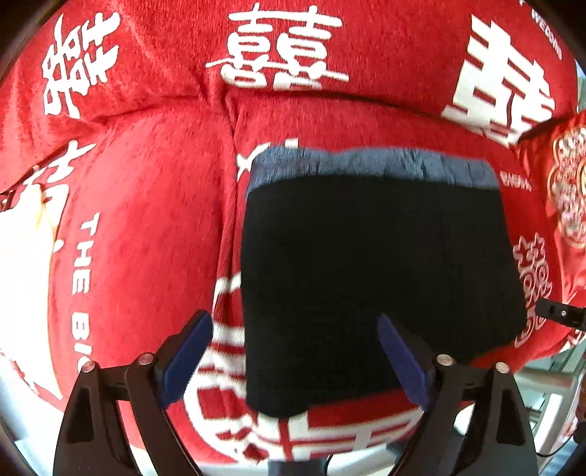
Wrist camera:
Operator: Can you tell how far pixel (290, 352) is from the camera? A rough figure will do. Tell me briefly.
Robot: It's 0.13 m away.
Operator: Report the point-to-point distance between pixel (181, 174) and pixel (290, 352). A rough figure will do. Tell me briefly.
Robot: Estimated: 0.24 m.
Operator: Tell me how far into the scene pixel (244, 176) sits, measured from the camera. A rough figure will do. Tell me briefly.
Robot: 0.26 m, roughly.
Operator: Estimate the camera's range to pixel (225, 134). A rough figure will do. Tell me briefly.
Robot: It's about 0.28 m away.
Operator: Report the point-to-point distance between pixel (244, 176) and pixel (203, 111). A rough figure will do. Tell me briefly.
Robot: About 0.15 m.
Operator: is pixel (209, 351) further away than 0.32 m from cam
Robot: No.
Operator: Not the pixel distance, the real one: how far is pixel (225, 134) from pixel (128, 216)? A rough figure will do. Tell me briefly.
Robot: It comes to 0.17 m.
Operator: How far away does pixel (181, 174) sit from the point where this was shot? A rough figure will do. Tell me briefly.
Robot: Close to 0.25 m.
